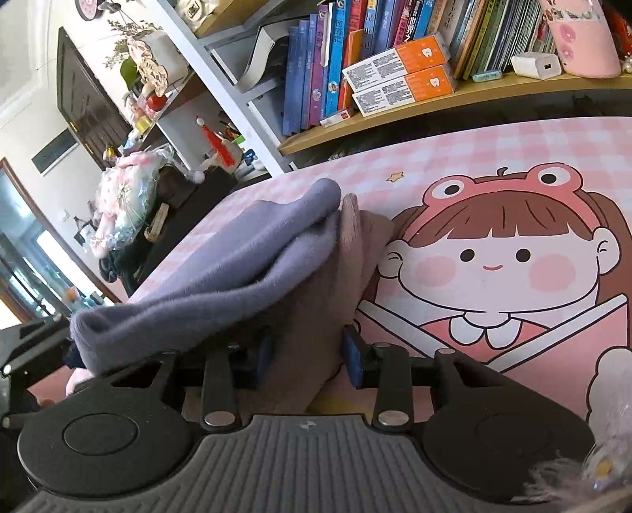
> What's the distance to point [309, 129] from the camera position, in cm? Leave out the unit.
52.9
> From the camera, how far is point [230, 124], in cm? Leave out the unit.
77.2
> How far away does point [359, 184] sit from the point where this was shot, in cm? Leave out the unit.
32.1
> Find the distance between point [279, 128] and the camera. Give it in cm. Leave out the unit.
55.2
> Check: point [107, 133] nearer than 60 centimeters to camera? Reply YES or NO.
NO
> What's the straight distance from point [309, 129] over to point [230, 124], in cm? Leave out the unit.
36.3
